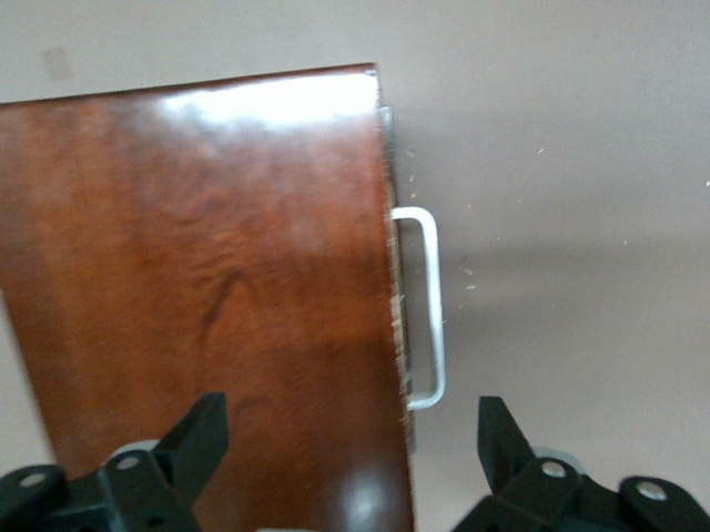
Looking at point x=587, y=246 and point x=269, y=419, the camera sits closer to point x=269, y=419.
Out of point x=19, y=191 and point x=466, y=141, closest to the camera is point x=19, y=191.
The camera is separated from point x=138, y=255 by 27 cm.
